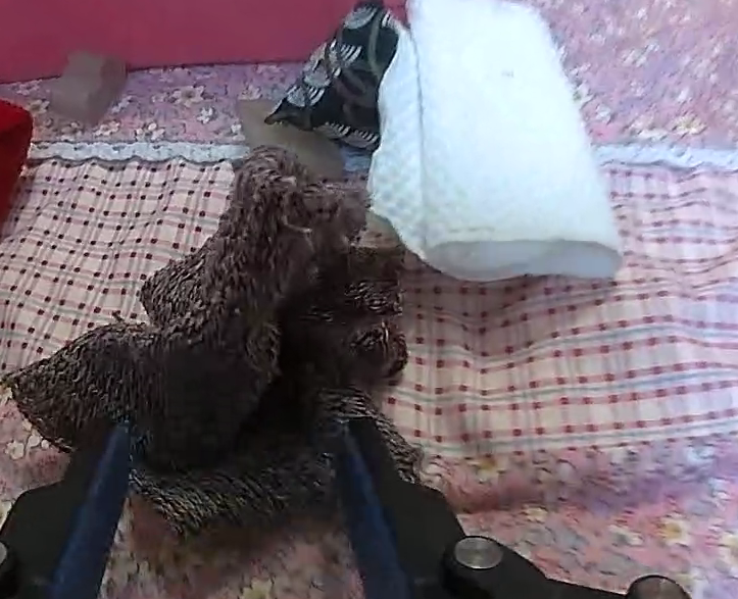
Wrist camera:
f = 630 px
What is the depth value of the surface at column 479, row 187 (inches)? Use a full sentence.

In camera coordinates, the surface at column 479, row 187 has a depth of 6.0 inches.

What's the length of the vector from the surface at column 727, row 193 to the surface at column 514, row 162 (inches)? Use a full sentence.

Taking depth into account, the surface at column 727, row 193 and the surface at column 514, row 162 are 3.1 inches apart.

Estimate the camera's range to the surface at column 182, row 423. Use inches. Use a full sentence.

Measured from the camera, the surface at column 182, row 423 is 4.8 inches away.

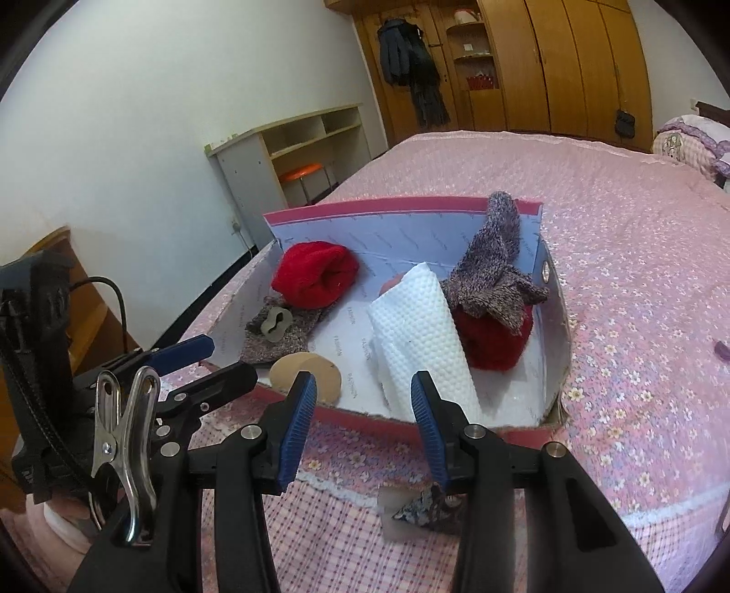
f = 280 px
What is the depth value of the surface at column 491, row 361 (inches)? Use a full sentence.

In camera coordinates, the surface at column 491, row 361 has a depth of 7.0 inches.

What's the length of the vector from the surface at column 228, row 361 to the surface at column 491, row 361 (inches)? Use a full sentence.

Taking depth into account, the surface at column 228, row 361 and the surface at column 491, row 361 are 9.1 inches apart.

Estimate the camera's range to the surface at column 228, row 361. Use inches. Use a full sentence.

Measured from the camera, the surface at column 228, row 361 is 9.8 inches away.

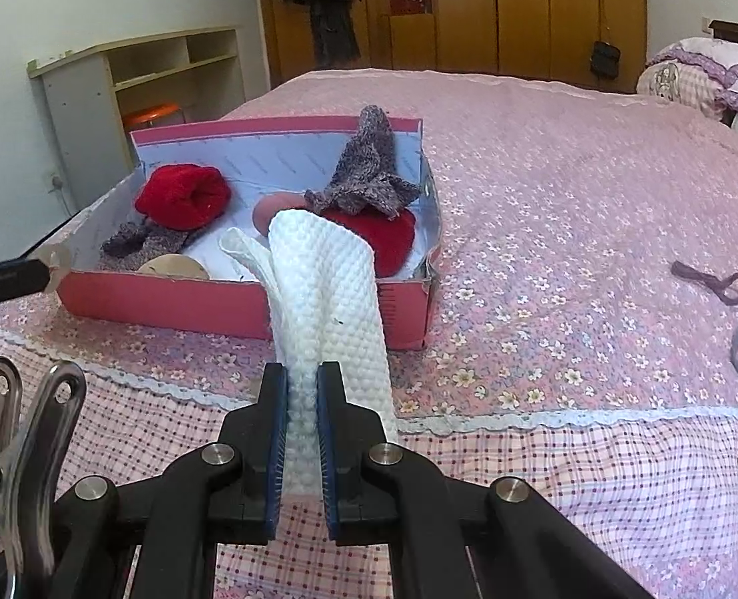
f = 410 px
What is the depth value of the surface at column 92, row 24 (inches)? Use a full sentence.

In camera coordinates, the surface at column 92, row 24 has a depth of 45.0 inches.

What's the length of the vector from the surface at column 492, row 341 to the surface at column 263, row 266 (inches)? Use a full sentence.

Taking depth into account, the surface at column 492, row 341 and the surface at column 263, row 266 are 5.7 inches apart.

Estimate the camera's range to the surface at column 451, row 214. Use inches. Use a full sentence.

Measured from the camera, the surface at column 451, row 214 is 14.2 inches away.

